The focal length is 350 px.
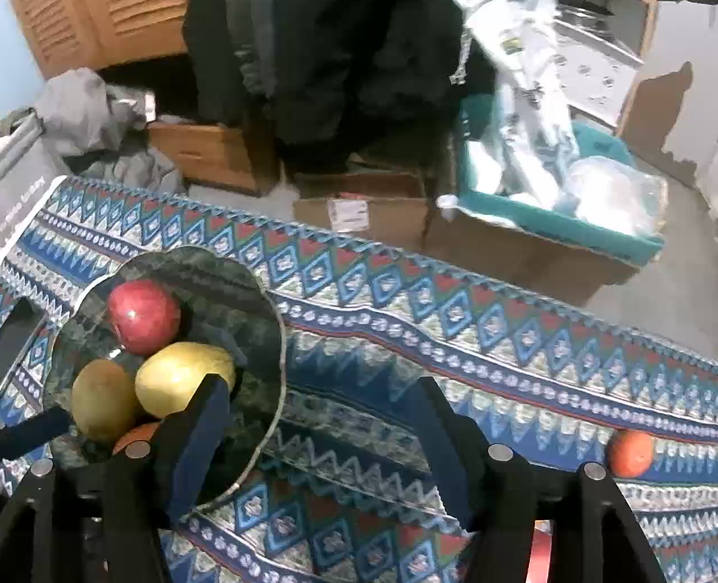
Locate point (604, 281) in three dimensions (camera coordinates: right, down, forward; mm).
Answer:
(425, -17, 492)

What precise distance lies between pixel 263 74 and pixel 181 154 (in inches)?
19.04

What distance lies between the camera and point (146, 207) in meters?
0.364

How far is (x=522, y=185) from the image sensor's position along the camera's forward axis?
1.542ft

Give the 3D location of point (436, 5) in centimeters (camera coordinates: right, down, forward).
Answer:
(12.2, -39.2, 35.5)

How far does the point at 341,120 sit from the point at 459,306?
1.289 ft

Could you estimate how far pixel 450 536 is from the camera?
215 mm

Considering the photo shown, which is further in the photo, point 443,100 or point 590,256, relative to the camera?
point 443,100

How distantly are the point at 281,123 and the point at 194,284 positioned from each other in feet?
1.030

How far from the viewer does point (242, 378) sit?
27.8 centimetres

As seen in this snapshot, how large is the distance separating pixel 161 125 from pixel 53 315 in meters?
0.665

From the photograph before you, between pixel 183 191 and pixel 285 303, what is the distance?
2.501 feet

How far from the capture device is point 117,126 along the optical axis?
60.6 centimetres

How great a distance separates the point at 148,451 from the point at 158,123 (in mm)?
976

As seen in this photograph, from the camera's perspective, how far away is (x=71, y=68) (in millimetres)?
577

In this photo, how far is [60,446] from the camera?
0.212 meters

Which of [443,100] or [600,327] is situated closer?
[600,327]

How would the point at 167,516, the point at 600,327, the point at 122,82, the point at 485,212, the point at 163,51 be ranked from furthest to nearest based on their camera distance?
the point at 122,82
the point at 163,51
the point at 485,212
the point at 600,327
the point at 167,516

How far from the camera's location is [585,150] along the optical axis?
0.539 metres

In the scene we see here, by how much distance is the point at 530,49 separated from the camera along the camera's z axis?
1.259 ft

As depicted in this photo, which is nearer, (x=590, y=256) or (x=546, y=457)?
(x=546, y=457)

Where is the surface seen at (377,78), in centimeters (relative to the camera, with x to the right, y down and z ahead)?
(4.0, -35.2, 50.4)

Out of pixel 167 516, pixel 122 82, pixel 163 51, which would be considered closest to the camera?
pixel 167 516
